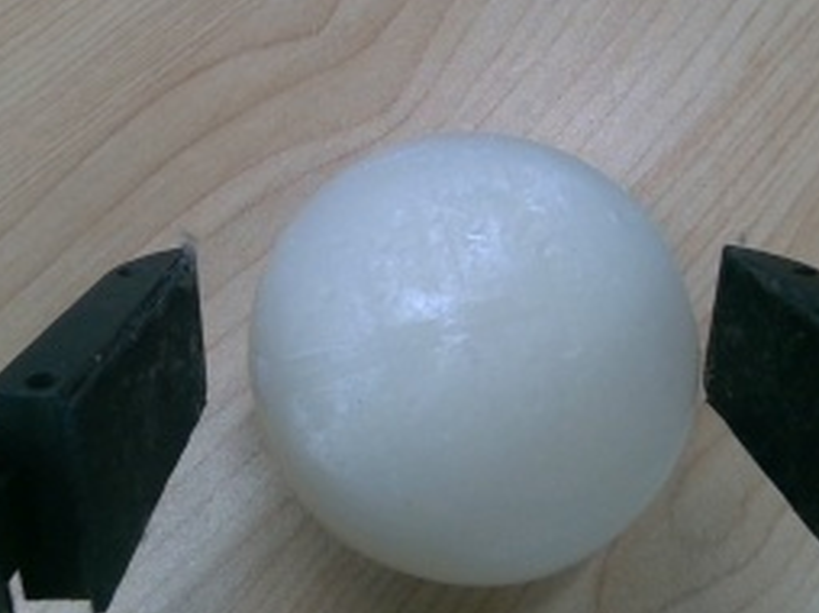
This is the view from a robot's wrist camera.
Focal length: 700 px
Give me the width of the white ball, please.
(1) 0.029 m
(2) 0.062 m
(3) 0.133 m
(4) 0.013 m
2
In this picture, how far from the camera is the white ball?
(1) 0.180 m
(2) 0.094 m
2
